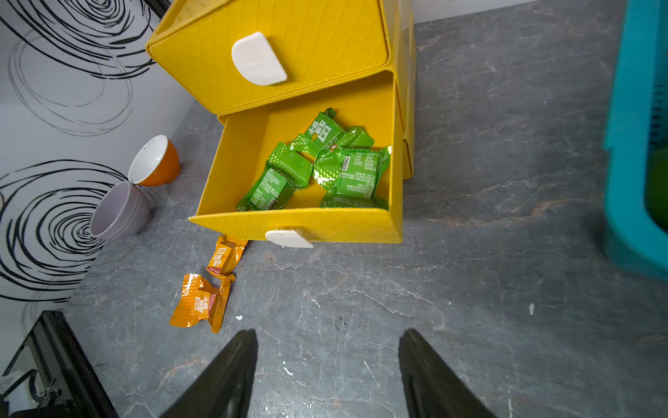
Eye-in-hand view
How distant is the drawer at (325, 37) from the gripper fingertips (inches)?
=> 6.8
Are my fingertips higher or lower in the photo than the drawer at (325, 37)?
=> lower
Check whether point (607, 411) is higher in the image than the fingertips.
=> no
